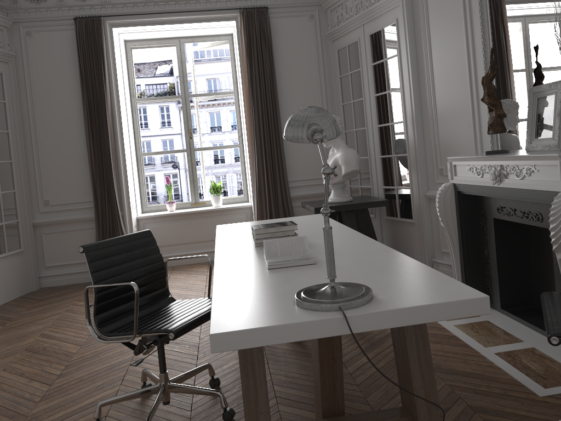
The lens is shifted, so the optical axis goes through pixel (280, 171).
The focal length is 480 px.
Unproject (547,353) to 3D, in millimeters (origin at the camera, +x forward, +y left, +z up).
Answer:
(2766, -1522, -1040)

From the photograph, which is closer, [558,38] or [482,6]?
[558,38]

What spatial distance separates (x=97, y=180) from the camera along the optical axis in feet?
18.8

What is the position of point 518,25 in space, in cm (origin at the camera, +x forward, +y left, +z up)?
(337, -166, 101)

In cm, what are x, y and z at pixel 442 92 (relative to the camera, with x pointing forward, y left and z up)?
(437, -147, 71)

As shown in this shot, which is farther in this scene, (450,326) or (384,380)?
(450,326)

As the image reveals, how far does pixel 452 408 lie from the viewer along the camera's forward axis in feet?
7.53

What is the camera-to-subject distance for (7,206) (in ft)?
17.4

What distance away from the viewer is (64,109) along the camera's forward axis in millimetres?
5762

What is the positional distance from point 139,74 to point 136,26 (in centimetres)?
350

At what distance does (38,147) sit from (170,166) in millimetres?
3725

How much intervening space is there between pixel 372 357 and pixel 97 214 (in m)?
3.92

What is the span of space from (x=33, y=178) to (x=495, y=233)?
197 inches

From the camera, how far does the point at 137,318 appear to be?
217cm

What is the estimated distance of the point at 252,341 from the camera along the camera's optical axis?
4.82ft

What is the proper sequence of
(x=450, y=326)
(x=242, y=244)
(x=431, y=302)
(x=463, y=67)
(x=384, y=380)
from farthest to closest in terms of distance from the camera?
(x=463, y=67) → (x=450, y=326) → (x=242, y=244) → (x=384, y=380) → (x=431, y=302)

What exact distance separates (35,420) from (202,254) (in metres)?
3.78

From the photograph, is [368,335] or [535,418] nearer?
[535,418]

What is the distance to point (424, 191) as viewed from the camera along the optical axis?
15.3 feet

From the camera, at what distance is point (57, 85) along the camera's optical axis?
18.9ft

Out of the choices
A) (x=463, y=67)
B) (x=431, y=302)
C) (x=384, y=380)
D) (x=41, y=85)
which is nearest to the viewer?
(x=431, y=302)

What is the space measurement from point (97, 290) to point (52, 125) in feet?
13.2

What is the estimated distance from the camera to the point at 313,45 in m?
6.12
